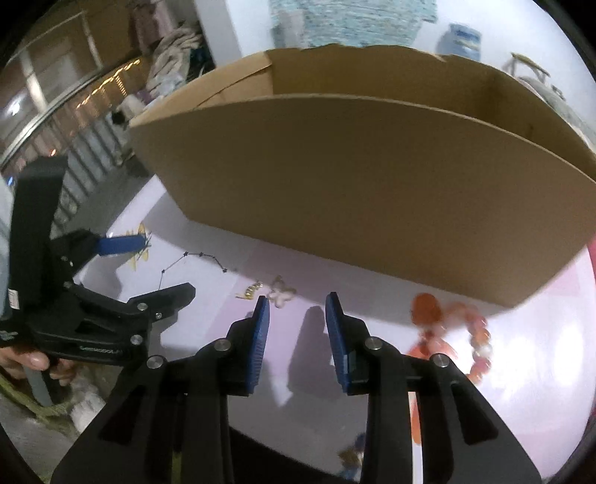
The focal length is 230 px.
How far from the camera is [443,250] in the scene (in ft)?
0.316

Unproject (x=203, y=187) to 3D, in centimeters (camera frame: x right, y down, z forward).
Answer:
(-6.3, -4.0, 14.5)

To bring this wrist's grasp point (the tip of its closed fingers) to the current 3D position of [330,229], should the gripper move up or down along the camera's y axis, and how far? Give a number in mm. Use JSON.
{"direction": "up", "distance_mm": 46}

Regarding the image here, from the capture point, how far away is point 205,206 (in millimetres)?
170

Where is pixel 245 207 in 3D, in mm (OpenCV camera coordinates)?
(-32, -25, 145)

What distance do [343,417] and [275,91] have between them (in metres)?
0.359

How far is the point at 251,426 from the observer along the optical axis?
103 mm

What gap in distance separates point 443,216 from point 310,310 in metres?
0.095

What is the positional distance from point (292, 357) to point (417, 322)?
7.9 cm

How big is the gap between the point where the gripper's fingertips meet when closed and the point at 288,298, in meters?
0.020

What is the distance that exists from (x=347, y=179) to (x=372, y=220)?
27 millimetres

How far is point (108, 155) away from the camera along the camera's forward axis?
1.645 metres

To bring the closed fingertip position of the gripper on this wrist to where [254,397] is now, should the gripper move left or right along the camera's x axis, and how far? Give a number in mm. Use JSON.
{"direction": "left", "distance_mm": 25}

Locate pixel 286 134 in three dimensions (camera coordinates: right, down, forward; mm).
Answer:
(-3, -43, 81)

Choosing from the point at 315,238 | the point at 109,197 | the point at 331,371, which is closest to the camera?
the point at 331,371

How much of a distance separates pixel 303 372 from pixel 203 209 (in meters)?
0.142

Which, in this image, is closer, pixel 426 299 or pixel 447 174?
pixel 447 174

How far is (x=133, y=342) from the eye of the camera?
8.8 cm

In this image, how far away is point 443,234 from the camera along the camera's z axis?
0.088 meters

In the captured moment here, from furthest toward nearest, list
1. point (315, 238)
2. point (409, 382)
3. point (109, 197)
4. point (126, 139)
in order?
point (126, 139) → point (109, 197) → point (315, 238) → point (409, 382)

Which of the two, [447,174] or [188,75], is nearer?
[447,174]

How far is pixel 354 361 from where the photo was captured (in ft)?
0.237

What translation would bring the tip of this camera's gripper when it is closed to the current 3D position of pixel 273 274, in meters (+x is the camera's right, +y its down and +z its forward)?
(-0.016, -0.017, 0.031)

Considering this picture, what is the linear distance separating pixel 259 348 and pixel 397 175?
0.087m

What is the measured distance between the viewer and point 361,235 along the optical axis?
0.118m

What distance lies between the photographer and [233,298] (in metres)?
0.155

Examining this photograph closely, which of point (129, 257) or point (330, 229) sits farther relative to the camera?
point (129, 257)
